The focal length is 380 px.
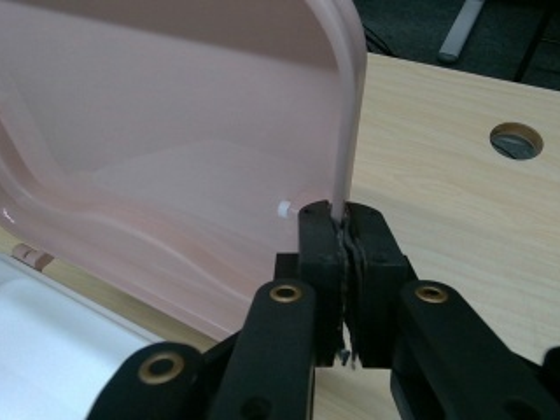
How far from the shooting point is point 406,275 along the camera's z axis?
7.5cm

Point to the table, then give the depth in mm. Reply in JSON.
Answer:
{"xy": [546, 228], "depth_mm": 310}

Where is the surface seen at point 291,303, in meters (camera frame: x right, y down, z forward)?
(0.002, 0.017, 0.069)

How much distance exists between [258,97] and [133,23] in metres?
0.060

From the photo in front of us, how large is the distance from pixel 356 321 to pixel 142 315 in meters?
0.288

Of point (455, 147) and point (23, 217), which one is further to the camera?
point (455, 147)

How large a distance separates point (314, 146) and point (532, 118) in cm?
35.4

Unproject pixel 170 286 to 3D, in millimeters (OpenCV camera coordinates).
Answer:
(-56, 39, 200)

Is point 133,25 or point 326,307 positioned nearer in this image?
point 326,307

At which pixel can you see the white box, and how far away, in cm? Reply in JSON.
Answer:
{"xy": [13, 342], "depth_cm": 22.2}

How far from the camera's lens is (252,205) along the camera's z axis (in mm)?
171

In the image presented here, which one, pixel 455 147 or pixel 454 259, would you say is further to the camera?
pixel 455 147

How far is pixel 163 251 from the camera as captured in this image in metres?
0.204

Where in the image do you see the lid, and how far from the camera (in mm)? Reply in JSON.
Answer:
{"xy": [151, 132], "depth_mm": 179}

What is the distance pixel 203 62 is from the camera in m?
0.140

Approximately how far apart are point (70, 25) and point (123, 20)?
3.6 cm

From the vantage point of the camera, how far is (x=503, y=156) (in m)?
0.354

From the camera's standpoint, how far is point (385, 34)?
145.4cm

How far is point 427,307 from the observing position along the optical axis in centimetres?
6.6

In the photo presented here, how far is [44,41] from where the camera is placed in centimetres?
17.8
